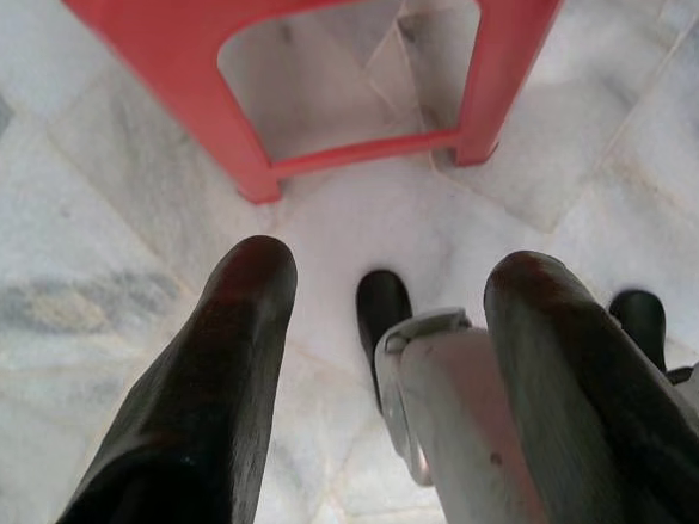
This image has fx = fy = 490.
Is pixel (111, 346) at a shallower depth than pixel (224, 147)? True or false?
false
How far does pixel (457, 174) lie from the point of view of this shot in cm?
62.7
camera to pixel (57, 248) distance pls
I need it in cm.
66.3
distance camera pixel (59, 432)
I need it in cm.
67.2
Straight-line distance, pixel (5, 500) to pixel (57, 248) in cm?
36.1
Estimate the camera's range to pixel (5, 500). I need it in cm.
68.5
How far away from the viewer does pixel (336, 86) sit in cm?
63.2
